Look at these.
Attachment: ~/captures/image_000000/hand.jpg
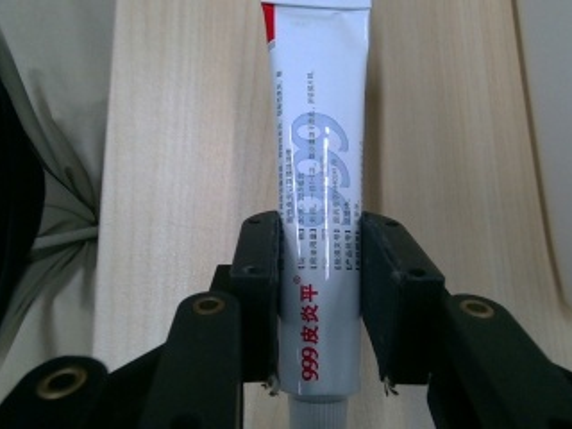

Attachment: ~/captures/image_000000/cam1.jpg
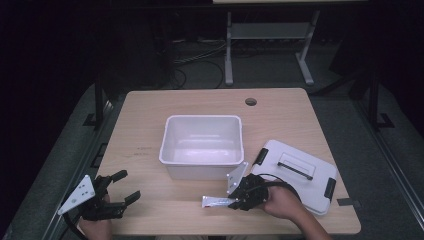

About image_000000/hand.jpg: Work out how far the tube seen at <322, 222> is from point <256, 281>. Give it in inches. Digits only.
1
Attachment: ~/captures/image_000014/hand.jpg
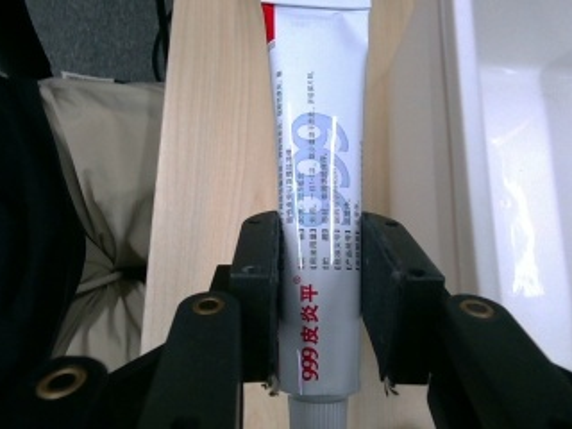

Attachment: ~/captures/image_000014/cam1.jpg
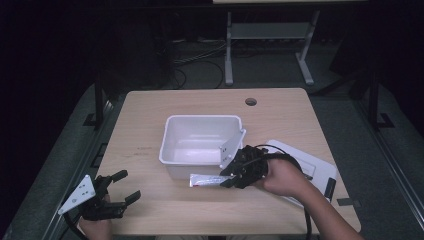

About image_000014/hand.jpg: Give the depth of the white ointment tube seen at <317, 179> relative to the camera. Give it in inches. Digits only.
4
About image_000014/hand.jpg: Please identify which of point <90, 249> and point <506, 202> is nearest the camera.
point <506, 202>
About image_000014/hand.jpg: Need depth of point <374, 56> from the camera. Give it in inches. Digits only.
12
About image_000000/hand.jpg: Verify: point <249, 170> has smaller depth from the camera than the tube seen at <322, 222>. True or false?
False.
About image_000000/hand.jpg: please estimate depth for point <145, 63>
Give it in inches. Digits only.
6
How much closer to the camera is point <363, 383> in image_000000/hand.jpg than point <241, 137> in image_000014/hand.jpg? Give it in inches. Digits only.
6
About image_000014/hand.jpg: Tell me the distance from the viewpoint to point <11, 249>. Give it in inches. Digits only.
11
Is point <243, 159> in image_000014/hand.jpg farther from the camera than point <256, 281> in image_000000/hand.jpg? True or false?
True.
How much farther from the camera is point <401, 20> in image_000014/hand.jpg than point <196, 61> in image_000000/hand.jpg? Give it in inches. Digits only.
6
